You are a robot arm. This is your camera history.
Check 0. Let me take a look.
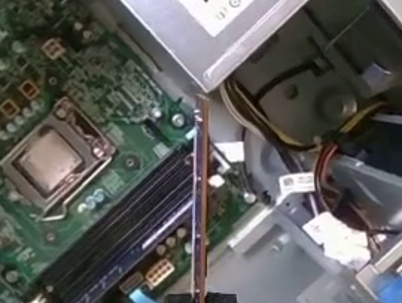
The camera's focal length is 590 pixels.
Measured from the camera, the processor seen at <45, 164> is 388 mm away.
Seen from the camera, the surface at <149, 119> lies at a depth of 387 mm.
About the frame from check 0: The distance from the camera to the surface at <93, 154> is 392 mm.
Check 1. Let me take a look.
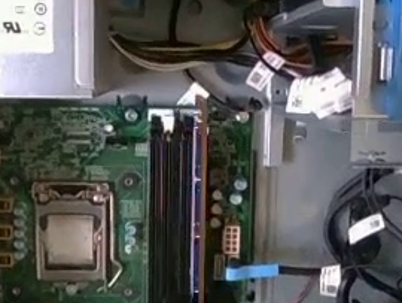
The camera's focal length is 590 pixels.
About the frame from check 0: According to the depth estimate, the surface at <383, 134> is 343 mm from the camera.
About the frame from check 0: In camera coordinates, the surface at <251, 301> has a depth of 437 mm.
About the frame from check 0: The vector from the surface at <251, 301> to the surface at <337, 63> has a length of 182 mm.
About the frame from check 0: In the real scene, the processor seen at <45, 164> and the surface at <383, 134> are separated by 213 mm, point to point.
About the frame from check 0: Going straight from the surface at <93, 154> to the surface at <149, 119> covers 45 mm.
